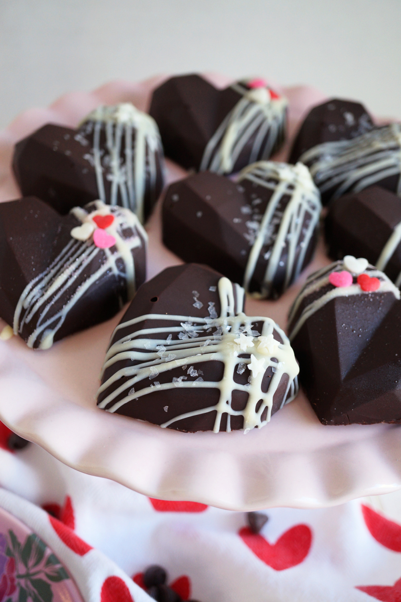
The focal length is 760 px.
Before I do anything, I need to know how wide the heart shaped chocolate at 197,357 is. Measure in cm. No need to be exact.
6
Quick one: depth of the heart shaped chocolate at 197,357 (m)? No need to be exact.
0.25
